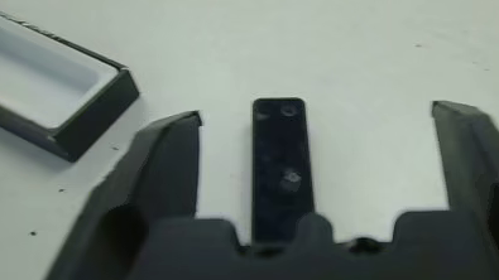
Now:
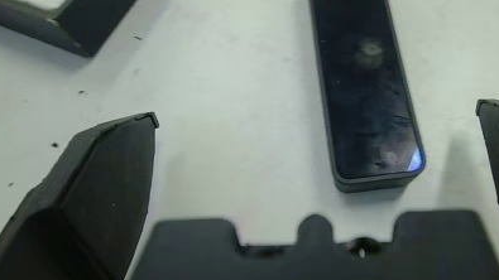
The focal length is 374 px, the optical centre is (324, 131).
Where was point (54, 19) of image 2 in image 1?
[53, 137]
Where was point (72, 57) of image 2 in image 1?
[58, 160]
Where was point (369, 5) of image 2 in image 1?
[295, 143]
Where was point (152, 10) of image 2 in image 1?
[129, 127]
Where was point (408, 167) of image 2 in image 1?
hidden
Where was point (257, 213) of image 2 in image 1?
out of view
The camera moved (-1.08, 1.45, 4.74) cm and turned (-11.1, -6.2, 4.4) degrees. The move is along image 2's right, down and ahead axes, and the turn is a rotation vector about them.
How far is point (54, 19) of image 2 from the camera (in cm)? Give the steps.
In image 1: (53, 137)
Lens distortion: small
Corrected for the turn = (53, 137) rotated by (11.1, 6.2, -4.4) degrees = (107, 84)
Parallax in y = 84 − 19 = 65 px
Pixels from centre = 84 − 131 = -47 px
Depth = (focal length × move down − pixels from centre × move ahead) ÷ parallax = (374 × 1.45 − (-47) × 4.74) ÷ 65 = (542.3 − (-222.78)) ÷ 65 = 765.08 ÷ 65 = 11.8 cm
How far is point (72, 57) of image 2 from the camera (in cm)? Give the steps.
In image 1: (58, 160)
Lens distortion: small
Corrected for the turn = (58, 160) rotated by (11.1, 6.2, -4.4) degrees = (115, 105)
Parallax in y = 105 − 57 = 48 px
Pixels from centre = 105 − 131 = -26 px
Depth = (focal length × move down − pixels from centre × move ahead) ÷ parallax = (374 × 1.45 − (-26) × 4.74) ÷ 48 = (542.3 − (-123.24)) ÷ 48 = 665.54 ÷ 48 = 13.9 cm
